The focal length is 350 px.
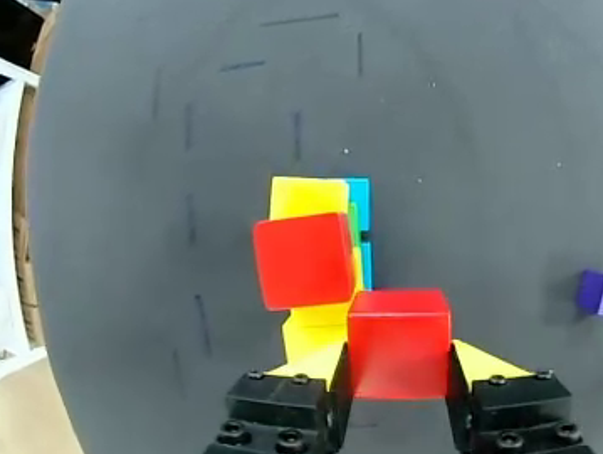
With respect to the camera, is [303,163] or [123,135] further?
[123,135]

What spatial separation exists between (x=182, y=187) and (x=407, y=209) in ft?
0.53

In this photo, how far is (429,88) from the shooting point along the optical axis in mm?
217

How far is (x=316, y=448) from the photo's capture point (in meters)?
0.07

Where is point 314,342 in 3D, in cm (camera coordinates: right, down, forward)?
(0.4, 4.8, 14.5)

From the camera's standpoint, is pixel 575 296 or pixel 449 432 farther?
pixel 449 432

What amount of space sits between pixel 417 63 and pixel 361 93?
46 millimetres

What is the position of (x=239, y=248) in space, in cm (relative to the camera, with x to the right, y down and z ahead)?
(-4.4, 1.5, 24.4)

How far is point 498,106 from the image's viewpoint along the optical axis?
0.21 m

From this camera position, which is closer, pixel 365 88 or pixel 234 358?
pixel 365 88

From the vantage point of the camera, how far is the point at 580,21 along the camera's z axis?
18.9 centimetres

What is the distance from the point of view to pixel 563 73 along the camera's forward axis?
0.643 feet

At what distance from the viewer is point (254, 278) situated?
0.797 feet

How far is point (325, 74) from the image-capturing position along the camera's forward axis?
23.0 centimetres

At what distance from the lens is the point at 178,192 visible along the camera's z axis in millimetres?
252

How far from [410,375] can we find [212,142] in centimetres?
20.5

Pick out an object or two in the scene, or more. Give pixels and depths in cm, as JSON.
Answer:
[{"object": "red cube", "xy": [400, 343], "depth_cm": 10.0}]

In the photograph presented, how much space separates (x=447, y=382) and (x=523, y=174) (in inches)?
6.93
